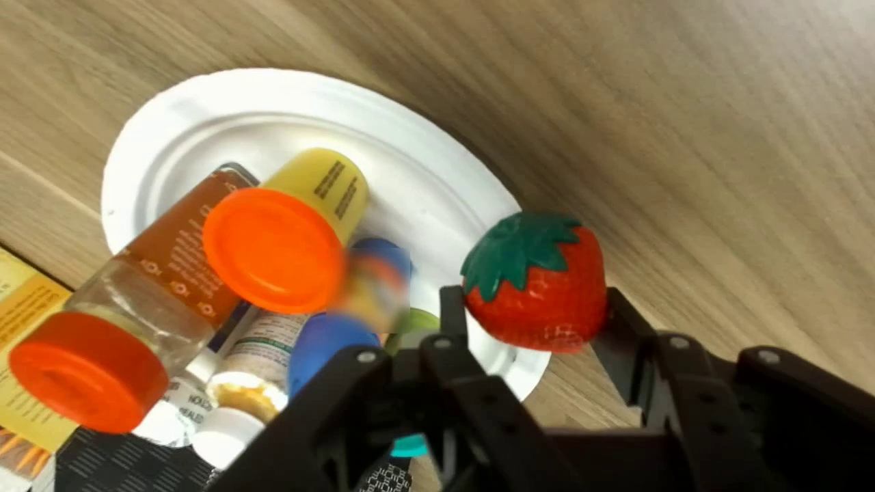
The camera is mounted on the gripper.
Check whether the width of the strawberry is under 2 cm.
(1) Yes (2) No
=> 2
